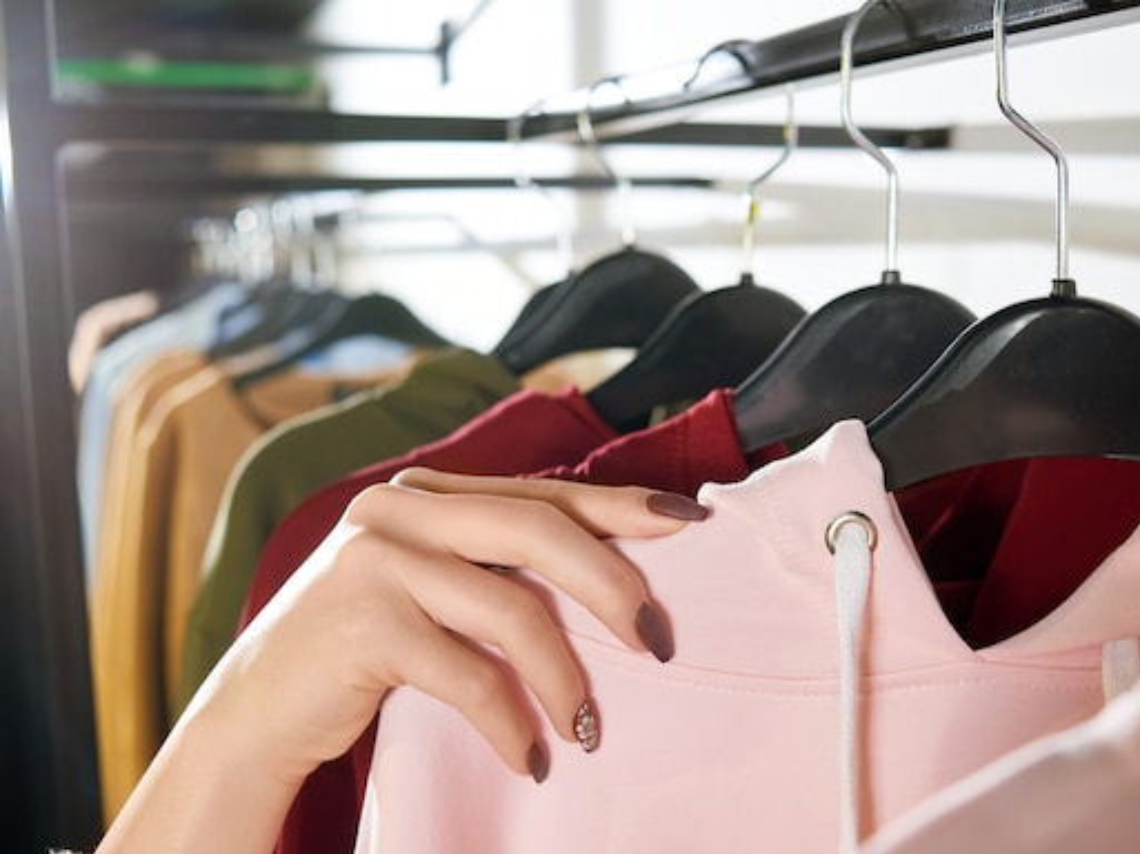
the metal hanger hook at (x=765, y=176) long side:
9.4 centimeters
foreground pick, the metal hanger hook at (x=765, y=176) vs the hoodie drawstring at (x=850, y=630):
The hoodie drawstring
